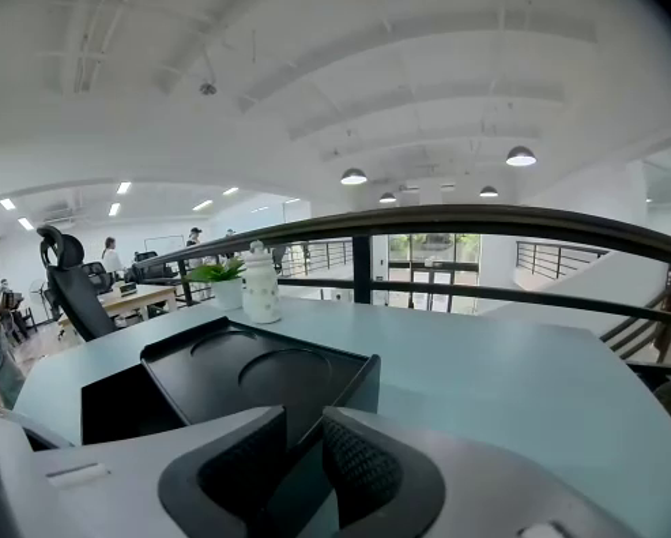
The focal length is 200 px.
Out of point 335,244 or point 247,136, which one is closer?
point 247,136

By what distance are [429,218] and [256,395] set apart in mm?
619

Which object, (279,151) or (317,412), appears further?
(279,151)

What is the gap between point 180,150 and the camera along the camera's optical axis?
8.628 ft

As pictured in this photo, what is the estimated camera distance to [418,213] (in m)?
0.61

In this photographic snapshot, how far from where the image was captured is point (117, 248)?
13.689 ft

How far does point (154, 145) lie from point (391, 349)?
394.4cm

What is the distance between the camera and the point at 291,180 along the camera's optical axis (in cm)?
496.5

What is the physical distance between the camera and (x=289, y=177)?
4861mm

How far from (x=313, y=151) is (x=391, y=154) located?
83.39 inches

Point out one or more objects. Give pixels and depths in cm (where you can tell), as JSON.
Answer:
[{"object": "curved black railing", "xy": [479, 222], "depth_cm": 54.2}, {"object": "high-backed office chair", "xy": [70, 278]}]

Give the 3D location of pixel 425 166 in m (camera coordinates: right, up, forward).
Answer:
(2.698, 3.056, 5.932)

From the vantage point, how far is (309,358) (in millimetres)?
193

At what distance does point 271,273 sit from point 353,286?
1.179 ft

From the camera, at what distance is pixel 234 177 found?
3.65 metres

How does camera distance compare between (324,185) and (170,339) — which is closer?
(170,339)

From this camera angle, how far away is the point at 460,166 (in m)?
5.57

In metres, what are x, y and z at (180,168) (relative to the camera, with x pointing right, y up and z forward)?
(-2.423, 1.763, 2.715)
